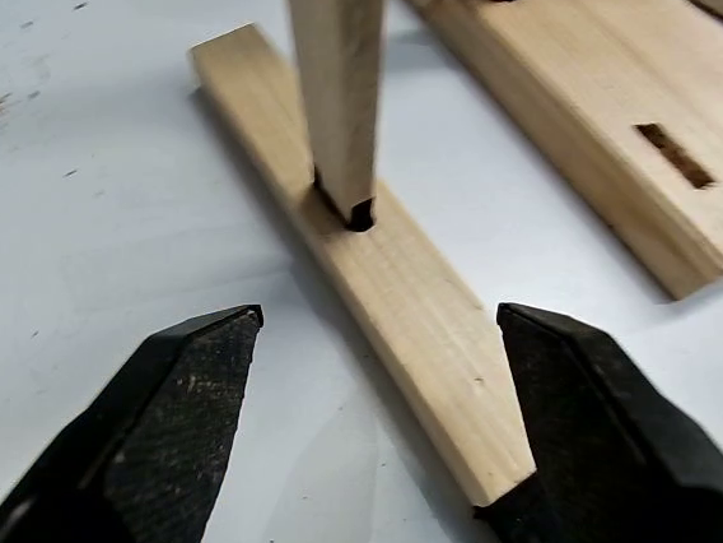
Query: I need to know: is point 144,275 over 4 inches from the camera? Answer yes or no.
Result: Yes.
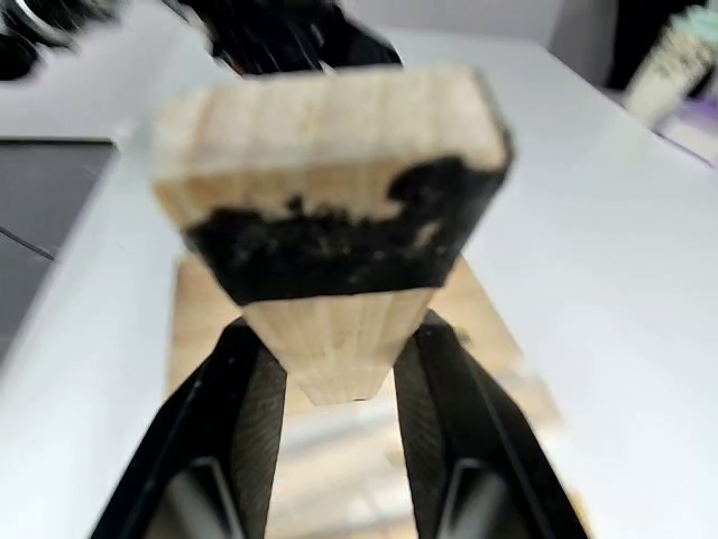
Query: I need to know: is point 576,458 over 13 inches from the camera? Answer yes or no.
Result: No.
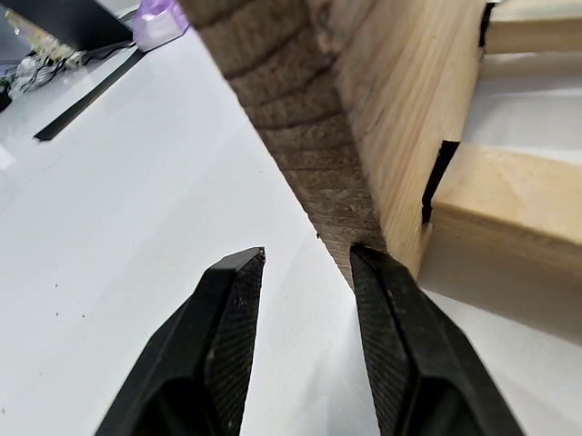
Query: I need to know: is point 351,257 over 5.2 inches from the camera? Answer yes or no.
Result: No.
